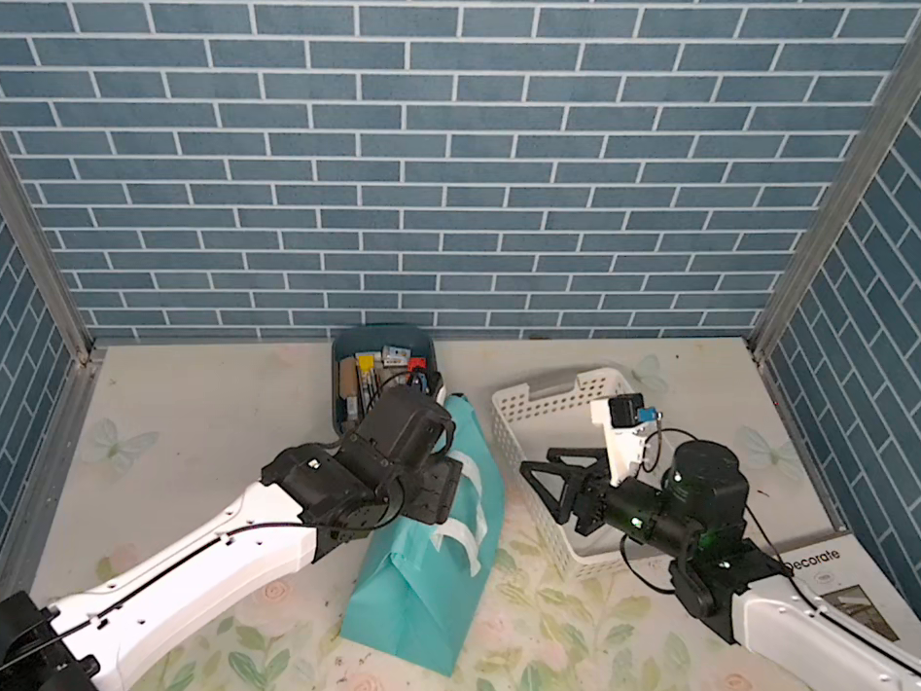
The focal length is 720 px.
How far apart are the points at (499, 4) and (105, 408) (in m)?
0.823
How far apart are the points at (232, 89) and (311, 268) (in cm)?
30.5
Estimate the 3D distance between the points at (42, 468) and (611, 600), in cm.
87.5
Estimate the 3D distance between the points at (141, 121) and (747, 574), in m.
0.903
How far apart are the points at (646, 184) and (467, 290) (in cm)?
31.3
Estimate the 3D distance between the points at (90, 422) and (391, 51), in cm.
71.2
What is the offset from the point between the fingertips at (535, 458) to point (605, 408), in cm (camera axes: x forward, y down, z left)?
-8.3, -5.8, -5.6
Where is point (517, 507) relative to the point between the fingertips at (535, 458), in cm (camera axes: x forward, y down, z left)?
21.1, 8.6, -1.6
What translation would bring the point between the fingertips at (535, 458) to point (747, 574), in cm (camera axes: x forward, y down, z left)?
-18.7, 8.8, -15.1
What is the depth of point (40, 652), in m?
0.480
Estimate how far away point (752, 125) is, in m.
0.975
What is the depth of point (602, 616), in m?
0.929
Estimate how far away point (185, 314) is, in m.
1.229
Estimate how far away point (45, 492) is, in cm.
106.7
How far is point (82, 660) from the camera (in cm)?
42.8
